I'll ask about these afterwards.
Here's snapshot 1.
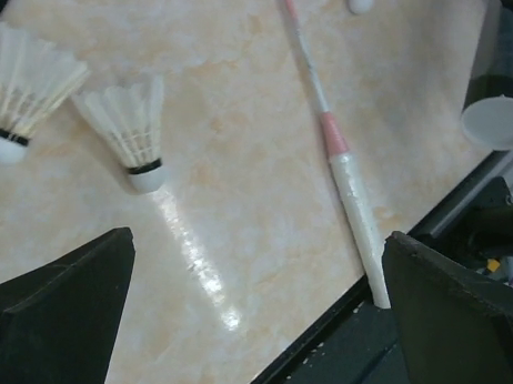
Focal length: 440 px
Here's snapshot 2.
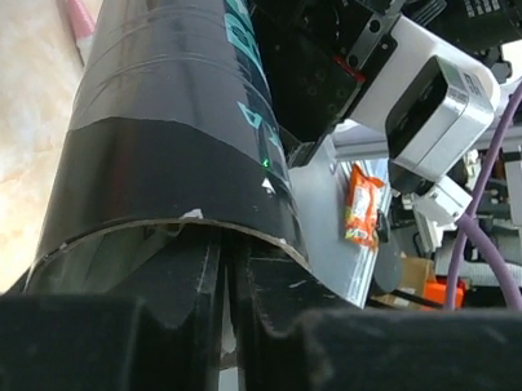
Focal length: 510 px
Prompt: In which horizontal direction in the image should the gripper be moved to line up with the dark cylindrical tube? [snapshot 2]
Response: Left.

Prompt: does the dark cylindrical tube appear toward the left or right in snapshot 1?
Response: Right.

